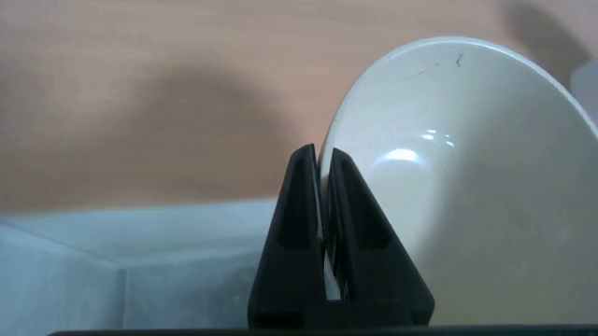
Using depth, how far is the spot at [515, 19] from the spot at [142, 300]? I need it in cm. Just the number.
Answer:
116.1
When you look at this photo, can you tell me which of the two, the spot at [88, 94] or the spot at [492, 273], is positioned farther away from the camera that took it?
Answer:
spot at [88, 94]
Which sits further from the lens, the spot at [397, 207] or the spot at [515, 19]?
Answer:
spot at [515, 19]
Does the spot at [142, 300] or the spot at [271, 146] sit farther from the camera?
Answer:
spot at [142, 300]
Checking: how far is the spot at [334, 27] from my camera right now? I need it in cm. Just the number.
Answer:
41.5
